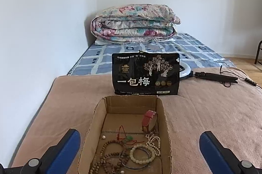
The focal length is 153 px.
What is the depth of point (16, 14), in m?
0.329
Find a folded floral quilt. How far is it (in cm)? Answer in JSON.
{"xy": [135, 23], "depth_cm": 116.7}
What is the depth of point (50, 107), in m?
0.488
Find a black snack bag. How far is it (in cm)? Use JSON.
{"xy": [146, 78], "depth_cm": 53.0}
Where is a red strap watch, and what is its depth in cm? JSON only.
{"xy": [148, 121], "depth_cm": 35.6}
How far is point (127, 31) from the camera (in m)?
1.183
